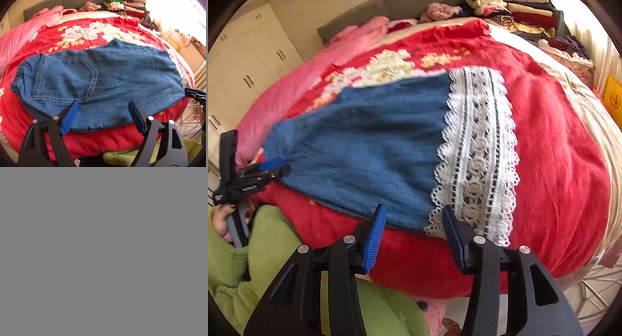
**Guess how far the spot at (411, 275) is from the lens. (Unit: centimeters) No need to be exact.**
13

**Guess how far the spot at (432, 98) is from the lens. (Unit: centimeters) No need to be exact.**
18

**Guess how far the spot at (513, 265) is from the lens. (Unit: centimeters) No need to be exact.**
6

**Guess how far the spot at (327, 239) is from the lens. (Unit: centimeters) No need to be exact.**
16

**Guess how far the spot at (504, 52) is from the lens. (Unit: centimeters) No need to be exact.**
21

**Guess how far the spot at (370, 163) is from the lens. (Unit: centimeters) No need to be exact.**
16

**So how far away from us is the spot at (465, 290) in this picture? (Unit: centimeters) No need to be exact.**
11

